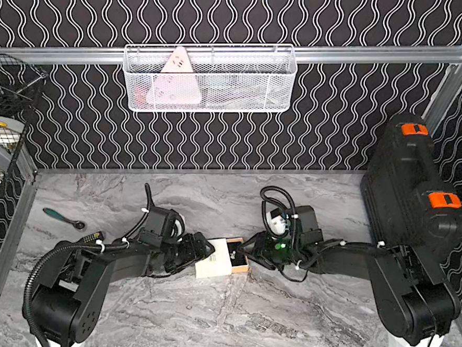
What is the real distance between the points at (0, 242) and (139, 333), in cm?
51.0
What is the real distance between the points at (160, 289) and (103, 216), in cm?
29.0
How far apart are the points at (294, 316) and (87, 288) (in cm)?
56.7
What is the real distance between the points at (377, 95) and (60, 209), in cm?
94.6
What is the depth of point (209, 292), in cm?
97.1
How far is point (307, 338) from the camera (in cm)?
90.2
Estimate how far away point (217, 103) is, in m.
0.918
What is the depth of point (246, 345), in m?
0.890
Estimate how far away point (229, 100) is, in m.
0.915
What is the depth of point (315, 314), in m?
0.938
